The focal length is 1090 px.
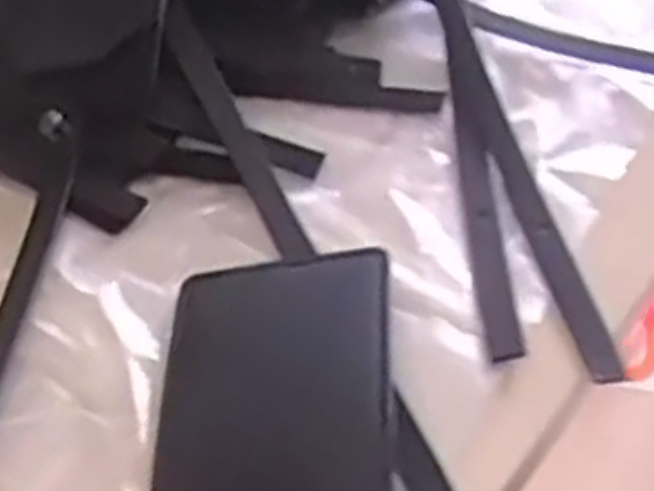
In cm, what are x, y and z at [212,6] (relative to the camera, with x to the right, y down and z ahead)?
(-3.9, -8.4, 39.3)

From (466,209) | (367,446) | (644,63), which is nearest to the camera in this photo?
(367,446)

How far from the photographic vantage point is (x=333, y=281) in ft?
1.029

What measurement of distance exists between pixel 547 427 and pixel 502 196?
84 mm

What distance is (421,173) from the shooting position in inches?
13.80

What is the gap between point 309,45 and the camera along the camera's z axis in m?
0.388

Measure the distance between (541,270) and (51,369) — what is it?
14.1cm

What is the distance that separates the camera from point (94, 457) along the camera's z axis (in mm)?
288

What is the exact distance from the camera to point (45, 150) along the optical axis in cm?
36.1

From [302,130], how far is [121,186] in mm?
61

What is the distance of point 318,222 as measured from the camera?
13.36 inches

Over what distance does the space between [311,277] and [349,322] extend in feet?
0.072

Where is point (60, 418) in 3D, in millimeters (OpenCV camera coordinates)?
(-70, 46, 299)

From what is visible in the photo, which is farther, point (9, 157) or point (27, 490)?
point (9, 157)

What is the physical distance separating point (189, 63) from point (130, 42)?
20mm

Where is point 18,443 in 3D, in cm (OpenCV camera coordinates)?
(-7.9, 5.1, 29.6)

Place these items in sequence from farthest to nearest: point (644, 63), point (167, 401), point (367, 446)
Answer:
1. point (644, 63)
2. point (167, 401)
3. point (367, 446)

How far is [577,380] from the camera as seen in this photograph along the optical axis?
0.966 ft

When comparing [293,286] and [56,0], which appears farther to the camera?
[56,0]

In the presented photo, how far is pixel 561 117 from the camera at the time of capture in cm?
36.3

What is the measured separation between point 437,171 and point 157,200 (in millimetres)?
89

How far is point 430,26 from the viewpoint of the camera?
15.53 inches

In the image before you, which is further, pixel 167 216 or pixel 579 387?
pixel 167 216
